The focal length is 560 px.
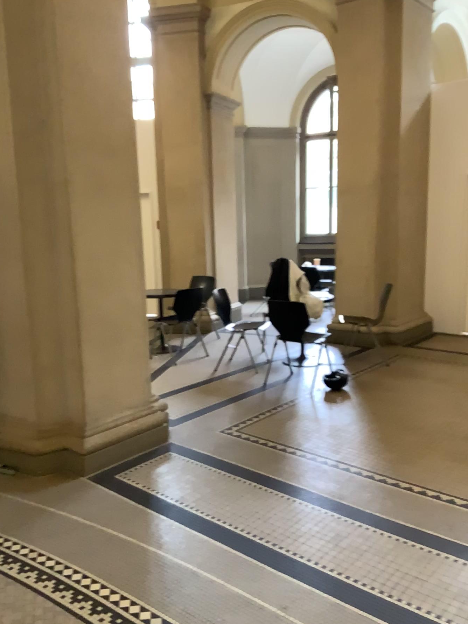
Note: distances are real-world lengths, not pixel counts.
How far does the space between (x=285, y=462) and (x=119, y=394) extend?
1.17m

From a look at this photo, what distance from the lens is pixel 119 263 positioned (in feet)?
12.1

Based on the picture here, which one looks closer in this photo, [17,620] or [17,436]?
[17,620]

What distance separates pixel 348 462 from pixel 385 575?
1.15 m

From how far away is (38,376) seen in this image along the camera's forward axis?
11.7 ft

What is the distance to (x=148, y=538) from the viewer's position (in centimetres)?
275

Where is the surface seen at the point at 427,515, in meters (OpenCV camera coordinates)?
(0.99, 1.05, 2.88)

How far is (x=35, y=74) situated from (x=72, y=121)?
1.09 ft

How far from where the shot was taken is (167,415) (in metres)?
4.49

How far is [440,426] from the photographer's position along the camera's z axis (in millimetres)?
4105

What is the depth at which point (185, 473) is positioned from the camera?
346 centimetres

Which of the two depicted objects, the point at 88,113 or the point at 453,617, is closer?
the point at 453,617

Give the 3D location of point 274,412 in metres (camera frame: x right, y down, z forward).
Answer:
(0.33, 0.81, 4.48)

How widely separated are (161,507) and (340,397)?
2170mm

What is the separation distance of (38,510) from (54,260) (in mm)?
1450

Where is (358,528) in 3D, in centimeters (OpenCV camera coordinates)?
(62, 107, 277)

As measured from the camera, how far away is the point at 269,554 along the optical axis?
258 centimetres

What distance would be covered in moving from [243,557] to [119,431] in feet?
4.62

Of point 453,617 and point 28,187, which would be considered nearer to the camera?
point 453,617

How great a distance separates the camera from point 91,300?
3.51 meters

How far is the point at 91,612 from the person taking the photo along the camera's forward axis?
2.23 metres
